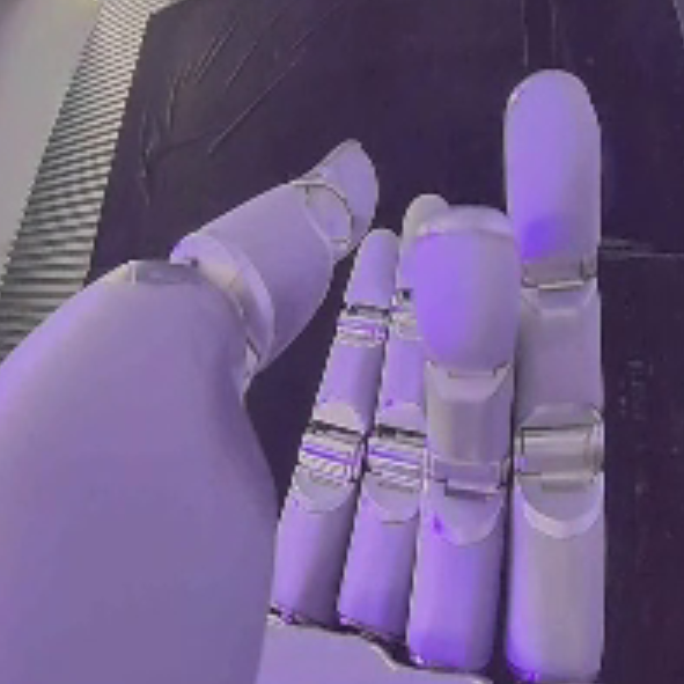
Which is closer to the camera if you compare point (x=26, y=168) and point (x=227, y=43)?
Pretty sure it's point (x=227, y=43).
So how far away from us is point (x=81, y=39) in this picture, in inches? Roughly is fine.
Approximately 54 in.
Need the closer of point (x=647, y=470) and point (x=147, y=161) to the camera.
Point (x=647, y=470) is closer to the camera.
Between point (x=418, y=144) and point (x=616, y=414), what's closest to the camera?
The closer one is point (x=616, y=414).
